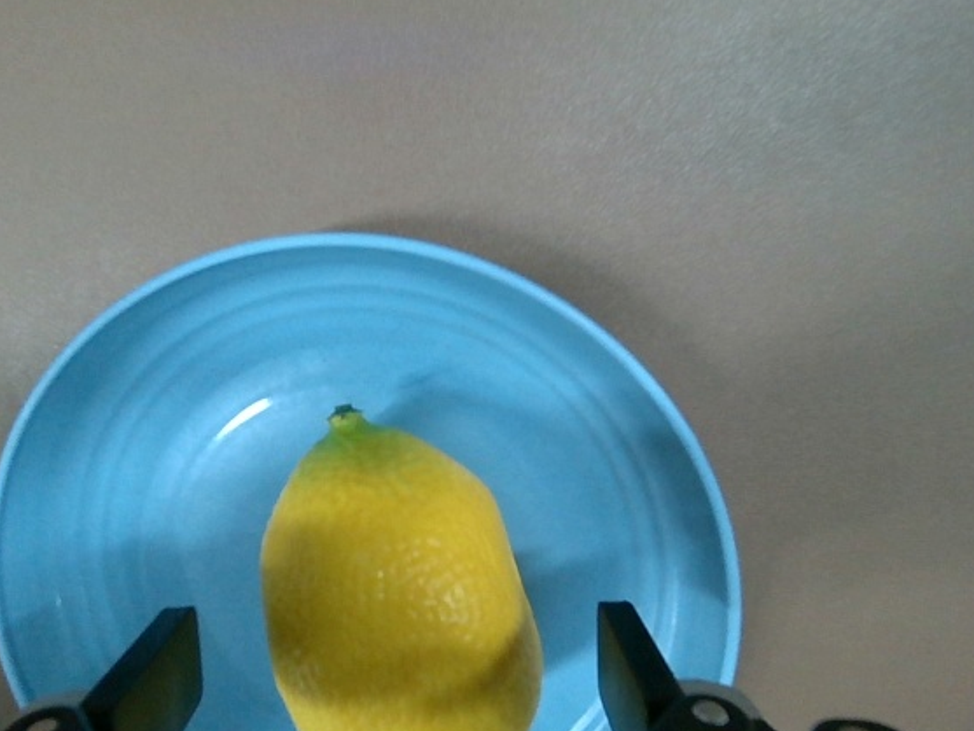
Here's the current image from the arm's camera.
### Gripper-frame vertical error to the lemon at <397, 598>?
Up: 0.7 inches.

